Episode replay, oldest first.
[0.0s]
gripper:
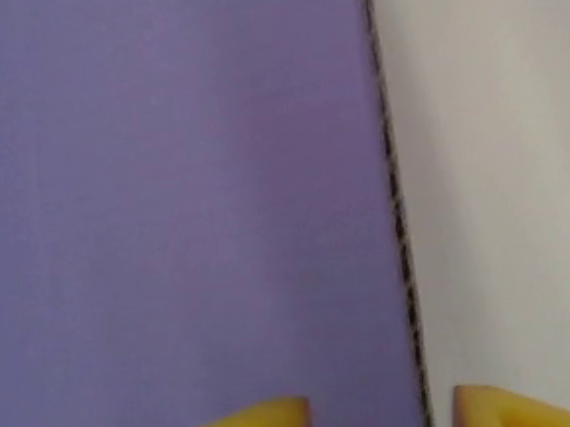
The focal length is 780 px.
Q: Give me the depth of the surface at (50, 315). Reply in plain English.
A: Depth: 0.202 meters.
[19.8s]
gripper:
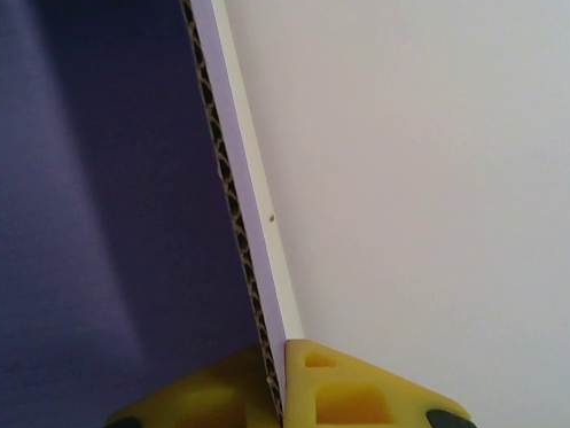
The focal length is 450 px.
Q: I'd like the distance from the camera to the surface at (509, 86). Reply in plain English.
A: Approximately 0.412 meters.
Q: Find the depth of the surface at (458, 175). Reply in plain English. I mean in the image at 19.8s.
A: Close to 0.450 meters.
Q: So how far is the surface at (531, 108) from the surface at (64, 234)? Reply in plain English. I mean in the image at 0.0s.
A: My estimate is 0.238 meters.
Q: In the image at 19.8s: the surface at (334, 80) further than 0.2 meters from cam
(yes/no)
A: Yes
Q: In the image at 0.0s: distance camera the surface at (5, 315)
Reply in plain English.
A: The depth is 0.215 meters.
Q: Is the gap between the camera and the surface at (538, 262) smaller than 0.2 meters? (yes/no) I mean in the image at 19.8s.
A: No
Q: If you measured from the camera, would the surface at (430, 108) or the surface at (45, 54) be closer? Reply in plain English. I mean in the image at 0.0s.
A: The surface at (45, 54) is the nearer one.
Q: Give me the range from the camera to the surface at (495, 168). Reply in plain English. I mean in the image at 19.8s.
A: I'd estimate 0.440 meters.
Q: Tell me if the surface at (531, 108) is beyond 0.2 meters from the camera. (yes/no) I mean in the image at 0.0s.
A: Yes
